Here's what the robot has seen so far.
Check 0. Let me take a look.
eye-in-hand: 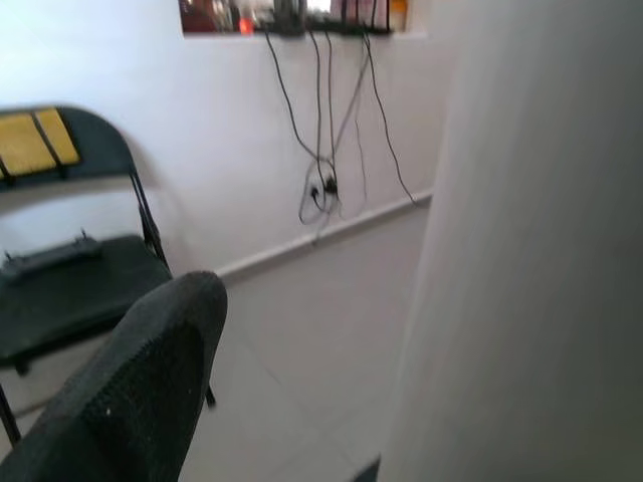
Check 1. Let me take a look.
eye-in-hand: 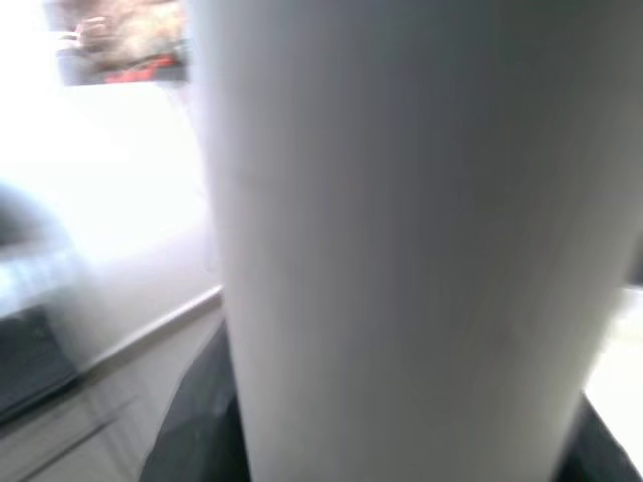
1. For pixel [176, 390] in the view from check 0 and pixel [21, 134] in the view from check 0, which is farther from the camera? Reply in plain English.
Pixel [21, 134] in the view from check 0 is further.
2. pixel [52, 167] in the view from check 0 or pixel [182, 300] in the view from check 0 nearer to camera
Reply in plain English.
Pixel [182, 300] in the view from check 0, I think.
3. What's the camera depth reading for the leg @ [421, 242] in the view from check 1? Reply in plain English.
It's roughly 47 mm from the lens.
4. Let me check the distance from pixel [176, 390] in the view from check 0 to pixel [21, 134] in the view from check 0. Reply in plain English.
Around 1018 mm, point to point.
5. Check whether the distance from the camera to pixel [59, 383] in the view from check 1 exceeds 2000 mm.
no
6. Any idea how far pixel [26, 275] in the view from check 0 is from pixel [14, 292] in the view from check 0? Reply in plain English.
Estimated: 47 mm.
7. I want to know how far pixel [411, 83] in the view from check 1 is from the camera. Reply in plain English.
Pixel [411, 83] in the view from check 1 sits about 41 mm away.
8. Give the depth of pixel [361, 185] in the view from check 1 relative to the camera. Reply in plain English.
About 46 mm from the camera.
